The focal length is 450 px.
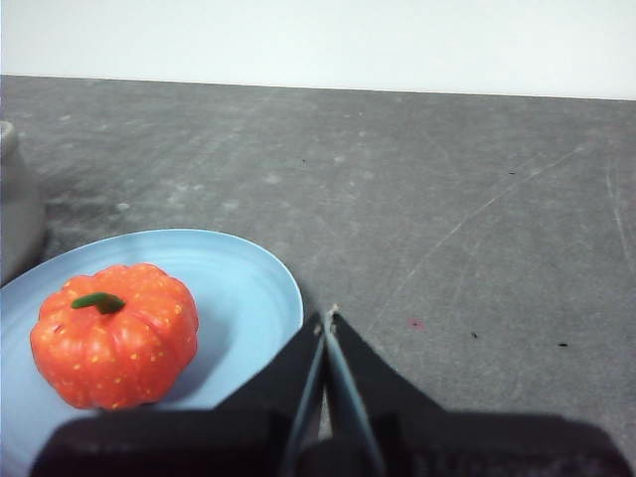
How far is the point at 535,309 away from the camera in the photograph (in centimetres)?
30.4

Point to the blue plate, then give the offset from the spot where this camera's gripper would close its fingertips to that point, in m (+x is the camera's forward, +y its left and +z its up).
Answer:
(249, 283), offset (0.187, 0.054, -0.008)

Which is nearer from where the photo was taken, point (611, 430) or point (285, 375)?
point (285, 375)

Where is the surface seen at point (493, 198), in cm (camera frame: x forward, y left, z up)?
(43.1, -16.1, 3.7)

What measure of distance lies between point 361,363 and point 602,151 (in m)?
0.54

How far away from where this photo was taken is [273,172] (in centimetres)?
48.6

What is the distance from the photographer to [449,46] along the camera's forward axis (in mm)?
686

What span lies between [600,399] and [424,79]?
58.6cm

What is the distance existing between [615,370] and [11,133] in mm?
374

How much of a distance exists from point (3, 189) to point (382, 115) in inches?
18.67

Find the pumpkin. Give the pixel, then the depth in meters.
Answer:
(114, 339), 0.215 meters

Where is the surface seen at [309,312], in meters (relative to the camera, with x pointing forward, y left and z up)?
(0.307, 0.011, -0.052)

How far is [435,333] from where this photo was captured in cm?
28.8

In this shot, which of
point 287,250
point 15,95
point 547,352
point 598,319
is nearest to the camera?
point 547,352

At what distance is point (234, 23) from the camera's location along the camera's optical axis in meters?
0.73

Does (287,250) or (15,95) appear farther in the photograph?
(15,95)

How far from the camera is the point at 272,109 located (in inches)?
25.99

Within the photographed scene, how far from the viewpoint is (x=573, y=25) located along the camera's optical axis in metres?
0.64

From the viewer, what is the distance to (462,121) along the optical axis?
60.8 cm
